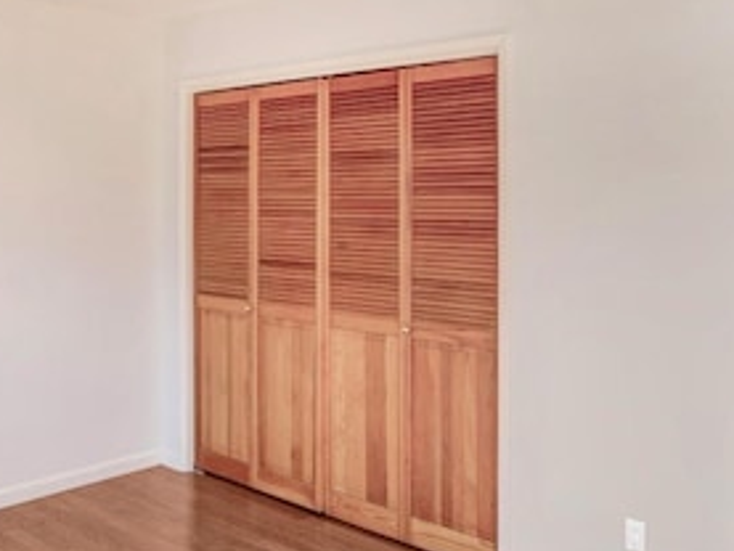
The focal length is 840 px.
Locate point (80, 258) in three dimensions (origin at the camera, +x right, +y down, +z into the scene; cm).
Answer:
(-145, -9, 415)

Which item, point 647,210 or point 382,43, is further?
point 382,43

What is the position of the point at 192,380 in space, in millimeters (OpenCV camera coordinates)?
(-939, 553, 4456)

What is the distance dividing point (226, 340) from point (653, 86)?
7.96 feet

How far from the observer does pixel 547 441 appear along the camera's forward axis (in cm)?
312

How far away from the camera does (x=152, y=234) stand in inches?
177

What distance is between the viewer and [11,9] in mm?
3760

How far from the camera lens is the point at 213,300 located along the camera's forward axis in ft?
14.2

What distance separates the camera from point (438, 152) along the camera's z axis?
3390 millimetres

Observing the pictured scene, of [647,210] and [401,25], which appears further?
[401,25]

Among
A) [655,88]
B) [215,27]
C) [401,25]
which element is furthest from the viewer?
[215,27]

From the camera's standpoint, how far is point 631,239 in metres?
2.87

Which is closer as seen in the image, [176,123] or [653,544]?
[653,544]

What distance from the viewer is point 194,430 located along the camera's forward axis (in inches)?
176

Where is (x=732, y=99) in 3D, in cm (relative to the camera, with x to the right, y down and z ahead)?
(111, -54, 265)

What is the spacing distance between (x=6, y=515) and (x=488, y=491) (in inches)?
85.8

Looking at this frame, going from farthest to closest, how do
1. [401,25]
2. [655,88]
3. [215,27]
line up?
[215,27] > [401,25] > [655,88]

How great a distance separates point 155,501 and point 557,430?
2010 mm

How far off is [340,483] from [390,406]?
1.59 feet

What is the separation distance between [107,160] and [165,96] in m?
0.49

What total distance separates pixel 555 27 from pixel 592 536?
1778mm

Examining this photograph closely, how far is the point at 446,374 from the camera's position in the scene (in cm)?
345

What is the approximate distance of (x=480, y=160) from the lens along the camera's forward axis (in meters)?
3.27
